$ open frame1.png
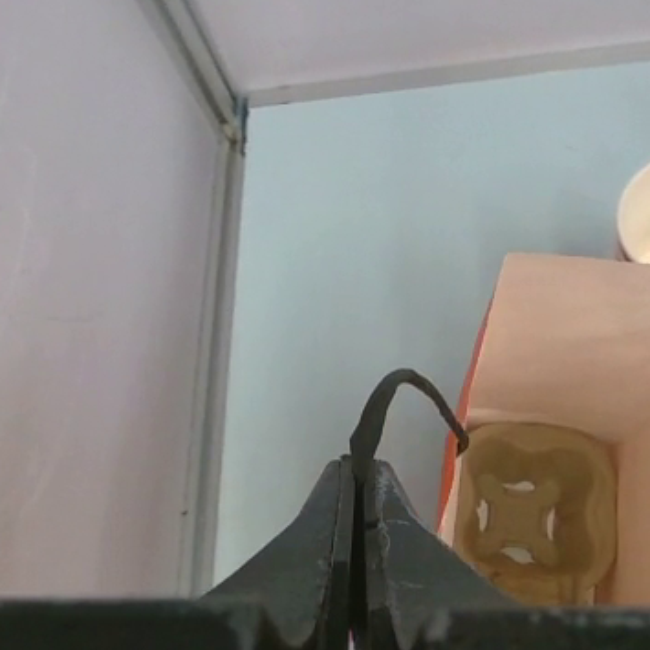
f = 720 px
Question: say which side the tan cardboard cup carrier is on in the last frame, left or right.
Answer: right

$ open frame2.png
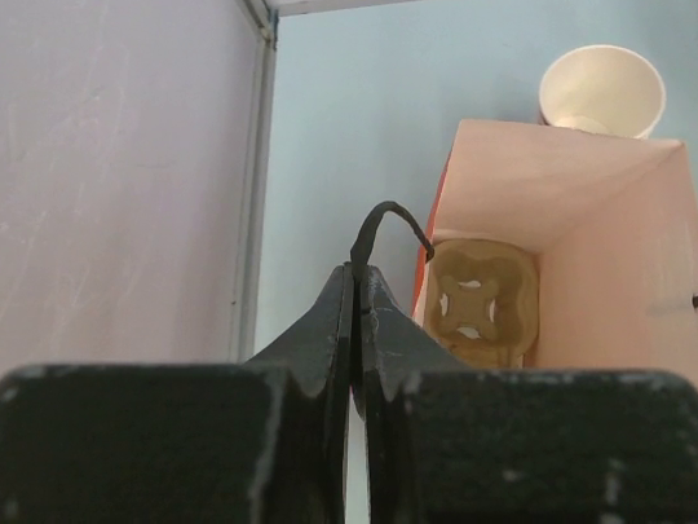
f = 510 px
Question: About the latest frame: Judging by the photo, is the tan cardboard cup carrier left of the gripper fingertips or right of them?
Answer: right

